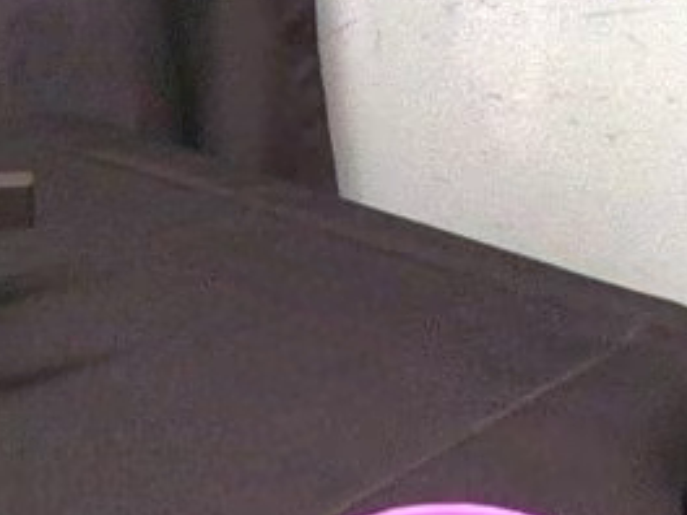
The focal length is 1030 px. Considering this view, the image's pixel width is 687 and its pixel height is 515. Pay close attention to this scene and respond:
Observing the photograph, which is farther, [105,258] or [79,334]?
[105,258]

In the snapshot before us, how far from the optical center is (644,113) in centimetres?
79.2

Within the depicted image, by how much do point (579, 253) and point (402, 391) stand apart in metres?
0.502

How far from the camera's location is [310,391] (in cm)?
41.3

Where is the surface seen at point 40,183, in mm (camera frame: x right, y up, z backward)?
(-199, 47, -696)

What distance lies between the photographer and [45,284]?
0.528 m

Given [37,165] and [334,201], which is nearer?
[334,201]

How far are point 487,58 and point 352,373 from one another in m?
0.537

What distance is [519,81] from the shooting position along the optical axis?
88.2 cm

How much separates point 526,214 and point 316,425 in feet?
1.838

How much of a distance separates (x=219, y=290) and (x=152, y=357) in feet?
0.254

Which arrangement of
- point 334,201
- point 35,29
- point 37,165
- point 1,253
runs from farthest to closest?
point 35,29, point 37,165, point 334,201, point 1,253

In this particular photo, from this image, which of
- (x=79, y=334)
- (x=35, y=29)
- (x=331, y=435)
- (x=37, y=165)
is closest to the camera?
(x=331, y=435)

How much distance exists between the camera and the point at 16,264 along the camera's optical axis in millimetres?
557

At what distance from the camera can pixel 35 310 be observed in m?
0.496

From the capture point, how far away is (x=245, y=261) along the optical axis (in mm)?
551

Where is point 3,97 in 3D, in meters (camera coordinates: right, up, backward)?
(-0.276, 0.128, -0.871)

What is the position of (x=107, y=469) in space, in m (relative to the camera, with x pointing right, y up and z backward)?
(-0.083, -0.075, -0.361)

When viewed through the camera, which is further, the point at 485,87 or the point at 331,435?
the point at 485,87

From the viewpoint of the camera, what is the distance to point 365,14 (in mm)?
1006

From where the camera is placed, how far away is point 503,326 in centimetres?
46.8

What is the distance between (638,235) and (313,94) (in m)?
0.356

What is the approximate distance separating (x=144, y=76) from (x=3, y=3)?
13.2 cm
